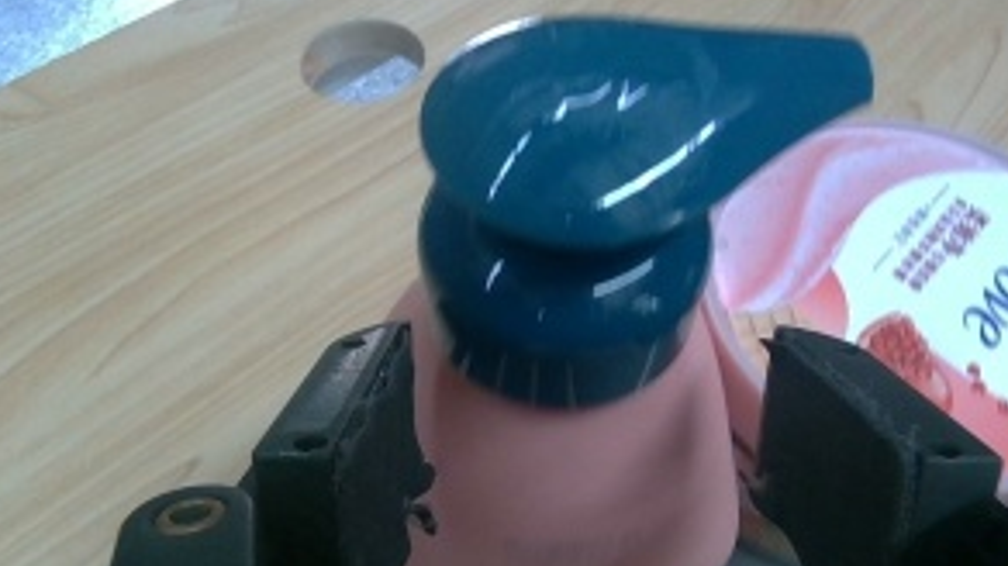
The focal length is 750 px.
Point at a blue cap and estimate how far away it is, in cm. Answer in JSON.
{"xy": [598, 122], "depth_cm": 8.1}
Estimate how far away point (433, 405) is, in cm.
9.5
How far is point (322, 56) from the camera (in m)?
0.311
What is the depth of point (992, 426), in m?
0.145
